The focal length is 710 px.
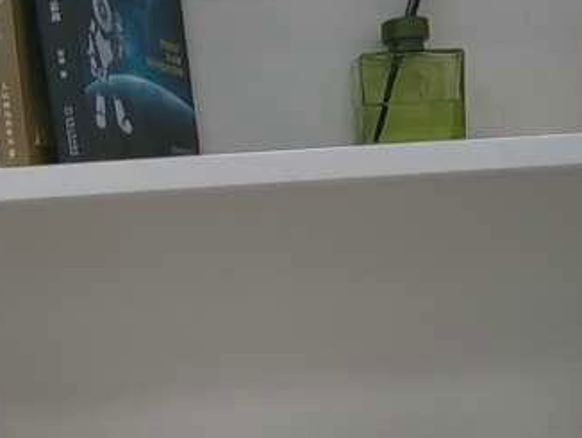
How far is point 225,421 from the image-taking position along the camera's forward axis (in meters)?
0.650

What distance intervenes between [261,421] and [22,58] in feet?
1.268

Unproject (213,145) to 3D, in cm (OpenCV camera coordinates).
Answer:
(-6.9, -6.3, 63.7)

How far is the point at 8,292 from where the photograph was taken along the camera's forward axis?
627 mm

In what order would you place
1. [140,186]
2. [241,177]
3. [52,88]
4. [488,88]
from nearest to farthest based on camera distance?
[140,186] → [241,177] → [52,88] → [488,88]

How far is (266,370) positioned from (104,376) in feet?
0.498

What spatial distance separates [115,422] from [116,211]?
0.197 m

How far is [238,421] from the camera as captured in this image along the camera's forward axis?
25.65 inches

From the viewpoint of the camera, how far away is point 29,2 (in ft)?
1.460

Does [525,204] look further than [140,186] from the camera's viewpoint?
Yes

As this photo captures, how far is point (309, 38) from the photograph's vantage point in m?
0.648

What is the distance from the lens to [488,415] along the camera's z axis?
2.222 ft

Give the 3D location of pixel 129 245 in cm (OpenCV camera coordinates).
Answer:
(-14.7, 2.5, 63.8)

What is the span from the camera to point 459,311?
0.672 metres

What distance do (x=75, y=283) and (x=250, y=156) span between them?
1.143 feet

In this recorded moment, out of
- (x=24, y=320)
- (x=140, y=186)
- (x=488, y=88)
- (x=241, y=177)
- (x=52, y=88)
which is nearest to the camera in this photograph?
(x=140, y=186)

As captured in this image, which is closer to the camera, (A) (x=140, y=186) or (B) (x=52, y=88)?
(A) (x=140, y=186)

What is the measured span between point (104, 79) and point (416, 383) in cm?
39.9

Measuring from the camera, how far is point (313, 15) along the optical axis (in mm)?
648

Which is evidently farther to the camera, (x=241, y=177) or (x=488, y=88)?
(x=488, y=88)

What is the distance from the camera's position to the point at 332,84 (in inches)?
25.66

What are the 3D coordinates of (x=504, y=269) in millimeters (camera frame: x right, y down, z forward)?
(202, 49, 676)

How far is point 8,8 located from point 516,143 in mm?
303
